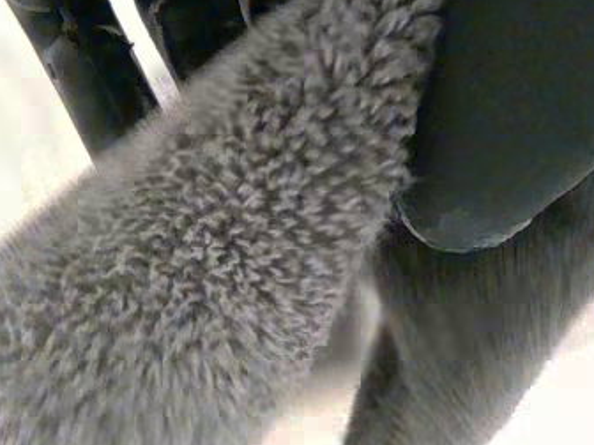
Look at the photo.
> Estimate how far from the lens point [64, 142] is. No need to be exact.
approx. 65 cm
> For the log: distance between point [520, 422] and point [64, 142]? No need to be exact.
approx. 50 cm
> Less than 32 cm from the camera: is that where point [591, 422] is?
nope
> What's the range from the camera to point [39, 150]? No need to be exact.
approx. 65 cm
> What's the length of the vector from point [591, 422] to point [6, 113]? No need to be exact.
approx. 60 cm
